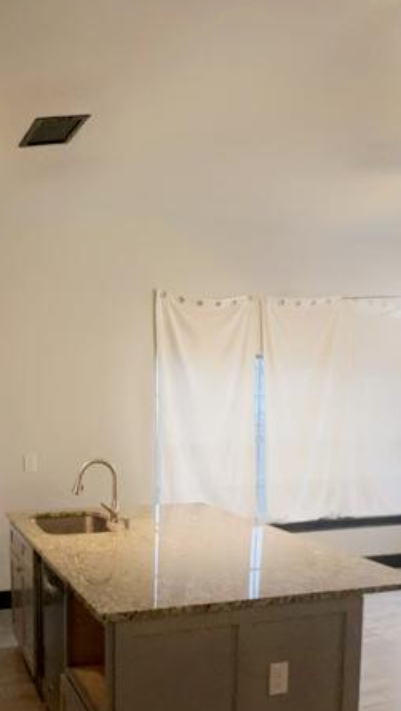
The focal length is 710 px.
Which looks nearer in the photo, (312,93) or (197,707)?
(197,707)

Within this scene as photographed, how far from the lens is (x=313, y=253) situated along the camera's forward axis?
19.5ft

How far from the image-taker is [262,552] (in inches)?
113

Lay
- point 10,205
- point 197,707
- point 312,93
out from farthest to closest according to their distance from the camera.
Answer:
point 10,205 → point 312,93 → point 197,707

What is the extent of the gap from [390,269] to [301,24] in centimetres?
391

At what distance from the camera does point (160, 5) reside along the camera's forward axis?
2288 mm

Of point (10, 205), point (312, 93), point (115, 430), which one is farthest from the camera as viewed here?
point (115, 430)

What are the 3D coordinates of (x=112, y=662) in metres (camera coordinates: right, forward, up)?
(-0.28, 2.14, -0.99)

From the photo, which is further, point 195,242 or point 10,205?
point 195,242

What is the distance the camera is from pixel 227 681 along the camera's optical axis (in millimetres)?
2271

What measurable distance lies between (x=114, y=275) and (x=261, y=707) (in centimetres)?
361

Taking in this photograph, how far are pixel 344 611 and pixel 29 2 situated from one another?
2.11 metres

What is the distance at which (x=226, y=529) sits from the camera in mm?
3362

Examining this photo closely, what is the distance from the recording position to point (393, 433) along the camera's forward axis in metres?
6.17

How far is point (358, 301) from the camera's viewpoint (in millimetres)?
6070

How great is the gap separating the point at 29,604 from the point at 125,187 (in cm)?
248

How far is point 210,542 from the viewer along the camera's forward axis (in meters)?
3.06

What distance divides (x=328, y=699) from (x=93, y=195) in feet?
10.7

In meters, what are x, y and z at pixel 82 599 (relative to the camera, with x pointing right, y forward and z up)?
(-0.40, 2.26, -0.82)

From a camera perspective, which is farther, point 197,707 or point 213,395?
point 213,395

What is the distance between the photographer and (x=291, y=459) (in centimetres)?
573

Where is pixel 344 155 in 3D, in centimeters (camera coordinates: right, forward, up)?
(74, 403, 98)

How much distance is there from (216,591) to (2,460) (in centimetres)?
307
